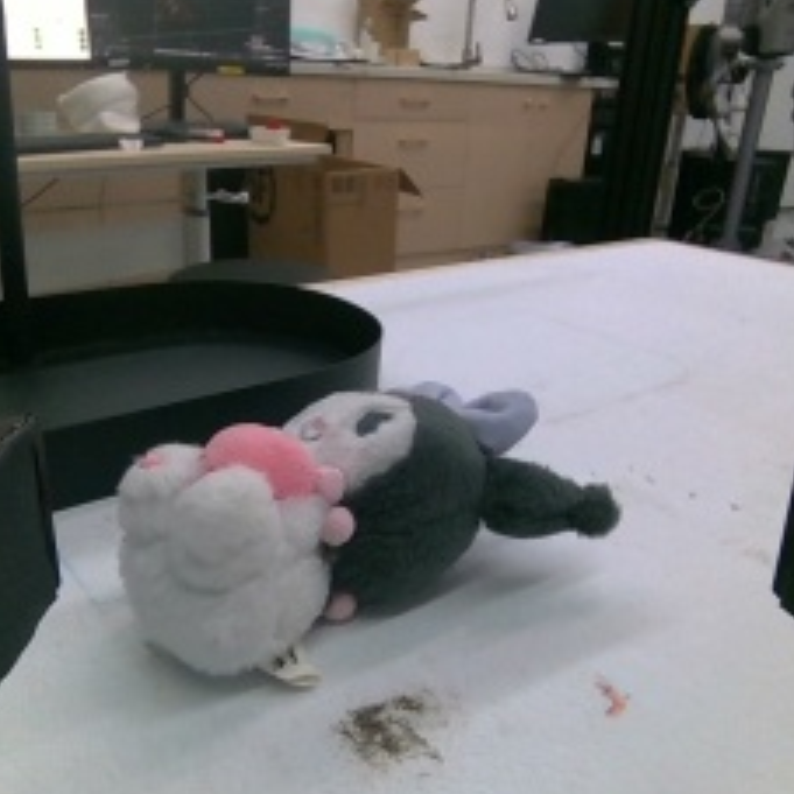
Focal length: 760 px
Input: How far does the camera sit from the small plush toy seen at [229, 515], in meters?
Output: Depth: 0.166 meters.
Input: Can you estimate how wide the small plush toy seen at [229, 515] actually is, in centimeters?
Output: About 5.6 centimeters.
